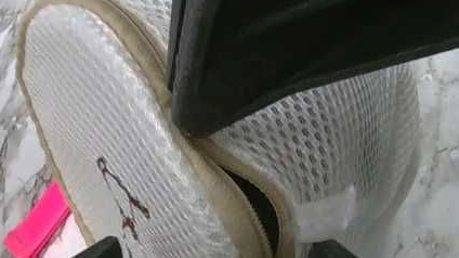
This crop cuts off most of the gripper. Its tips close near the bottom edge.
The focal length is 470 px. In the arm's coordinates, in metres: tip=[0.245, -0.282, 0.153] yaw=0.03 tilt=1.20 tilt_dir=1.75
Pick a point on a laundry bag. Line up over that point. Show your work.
Laundry bag: at (131, 171)
Going straight down, the gripper lands at: (214, 246)
Offset right in the image ≈ -0.019 m
Offset up in the image ≈ 0.022 m
Image right, in the arm's axes = (cos(yaw), sin(yaw)) = (cos(0.03), sin(0.03)) = (1.000, 0.030)
Image up, in the arm's axes = (-sin(yaw), cos(yaw)) = (-0.030, 1.000)
Move = offset right × image right + offset up × image up = -0.019 × (1.000, 0.030) + 0.022 × (-0.030, 1.000) = (-0.020, 0.021) m
Target = tip + move = (0.245, -0.282) + (-0.020, 0.021) = (0.225, -0.261) m
Length of the move = √((-0.020)² + 0.021²) = 0.029 m
Lined up before the move (within 0.02 m)? 0.029 ≥ 0.02, so no
